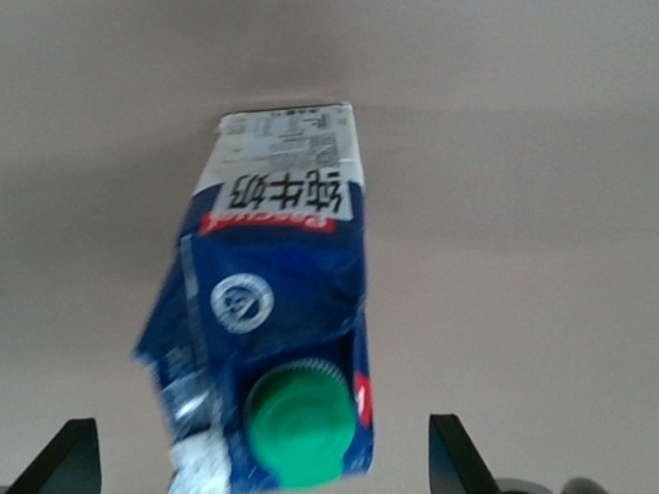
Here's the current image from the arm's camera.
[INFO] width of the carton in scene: 0.063 m
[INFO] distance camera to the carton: 0.162 m
